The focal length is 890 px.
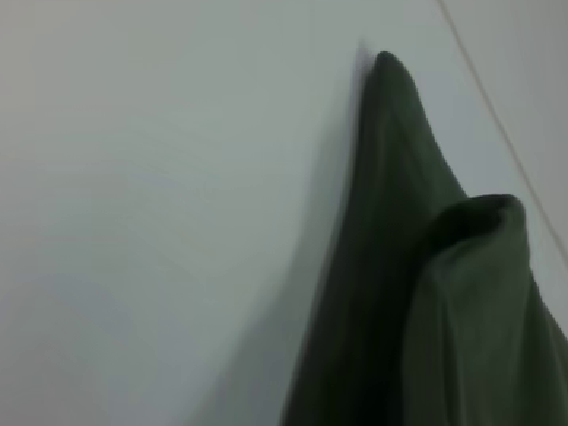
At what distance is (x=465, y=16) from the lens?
0.38m

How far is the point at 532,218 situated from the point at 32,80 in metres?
0.28

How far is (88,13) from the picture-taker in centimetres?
18.1

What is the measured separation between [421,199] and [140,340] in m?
0.13

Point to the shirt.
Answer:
[456,388]

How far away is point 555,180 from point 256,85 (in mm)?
244

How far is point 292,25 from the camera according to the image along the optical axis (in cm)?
25.4

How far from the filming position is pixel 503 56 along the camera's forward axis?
1.339ft

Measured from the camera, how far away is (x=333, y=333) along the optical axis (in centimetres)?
22.9

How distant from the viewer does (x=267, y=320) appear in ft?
0.69

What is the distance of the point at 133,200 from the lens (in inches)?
7.07

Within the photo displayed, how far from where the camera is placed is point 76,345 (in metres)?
0.16

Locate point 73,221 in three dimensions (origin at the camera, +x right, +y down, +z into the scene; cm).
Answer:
(-3.9, 0.1, 16.4)

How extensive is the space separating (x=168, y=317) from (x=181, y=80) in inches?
2.23

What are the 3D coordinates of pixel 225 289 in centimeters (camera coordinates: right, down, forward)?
(-1.3, 1.7, 19.9)

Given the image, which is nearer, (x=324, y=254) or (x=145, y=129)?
(x=145, y=129)

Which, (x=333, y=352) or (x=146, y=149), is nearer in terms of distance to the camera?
(x=146, y=149)

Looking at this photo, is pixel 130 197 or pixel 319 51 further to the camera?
pixel 319 51
